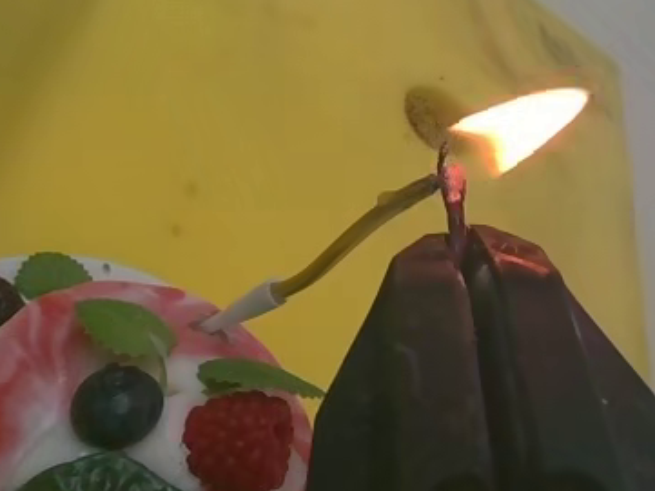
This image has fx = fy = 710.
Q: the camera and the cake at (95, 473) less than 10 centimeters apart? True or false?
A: False.
